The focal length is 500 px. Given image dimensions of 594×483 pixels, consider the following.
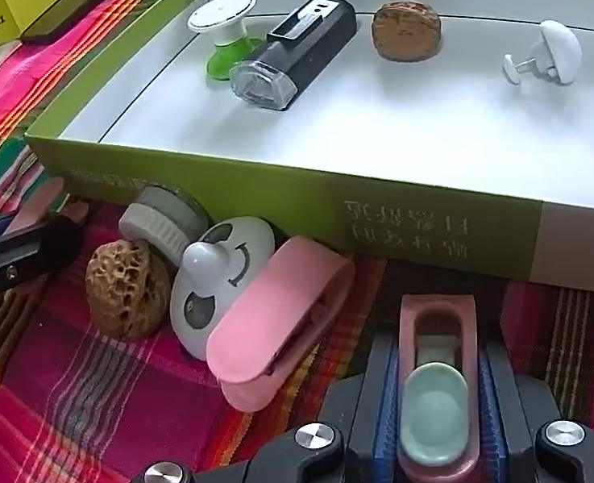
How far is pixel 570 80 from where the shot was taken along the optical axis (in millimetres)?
163

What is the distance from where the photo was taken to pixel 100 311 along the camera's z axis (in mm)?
141

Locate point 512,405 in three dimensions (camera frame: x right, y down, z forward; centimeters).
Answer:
(3.8, 3.1, 8.2)

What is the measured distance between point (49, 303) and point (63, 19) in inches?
11.95

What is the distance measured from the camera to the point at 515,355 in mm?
119

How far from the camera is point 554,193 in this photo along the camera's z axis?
14.3 cm

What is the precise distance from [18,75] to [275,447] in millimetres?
392

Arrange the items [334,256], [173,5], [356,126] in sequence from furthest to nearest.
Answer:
[173,5] > [356,126] > [334,256]

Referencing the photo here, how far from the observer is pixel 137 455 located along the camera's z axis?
0.441ft

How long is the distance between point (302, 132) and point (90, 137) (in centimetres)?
11.0

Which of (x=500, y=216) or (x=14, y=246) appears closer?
(x=500, y=216)

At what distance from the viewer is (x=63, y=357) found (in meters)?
0.17

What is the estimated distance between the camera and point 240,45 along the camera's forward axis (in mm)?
228

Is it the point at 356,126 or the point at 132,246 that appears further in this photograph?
the point at 356,126

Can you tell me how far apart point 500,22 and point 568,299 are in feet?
0.49

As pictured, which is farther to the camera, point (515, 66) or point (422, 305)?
point (515, 66)

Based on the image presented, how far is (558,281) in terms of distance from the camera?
12.1 cm

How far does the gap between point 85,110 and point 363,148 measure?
0.14 meters

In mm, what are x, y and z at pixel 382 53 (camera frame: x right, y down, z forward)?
(35, -83, 207)

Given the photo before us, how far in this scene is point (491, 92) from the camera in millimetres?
179

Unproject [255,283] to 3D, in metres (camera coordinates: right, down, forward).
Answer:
(-0.011, 0.011, 0.131)

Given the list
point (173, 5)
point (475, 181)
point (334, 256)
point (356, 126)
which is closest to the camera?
point (334, 256)

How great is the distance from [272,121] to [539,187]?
0.11m
